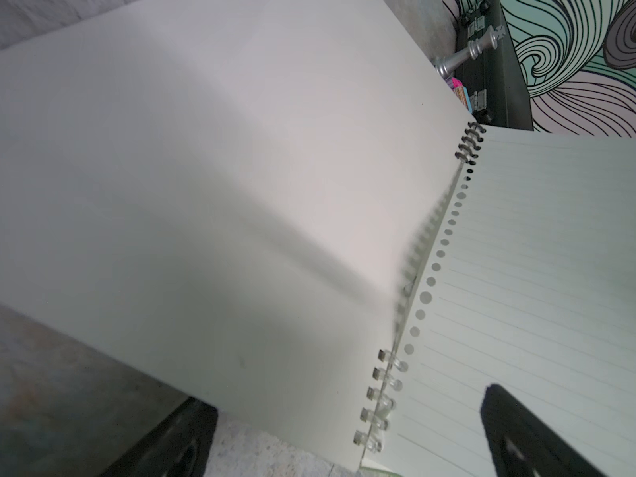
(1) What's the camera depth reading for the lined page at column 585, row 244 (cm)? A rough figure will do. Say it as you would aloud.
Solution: sixteen centimetres
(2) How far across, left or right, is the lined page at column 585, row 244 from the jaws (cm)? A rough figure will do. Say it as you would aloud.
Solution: fourteen centimetres to the right
